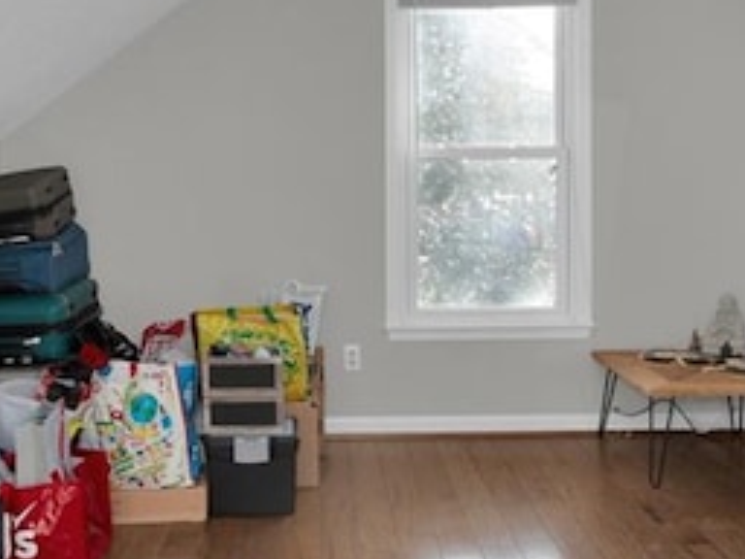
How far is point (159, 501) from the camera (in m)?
3.43
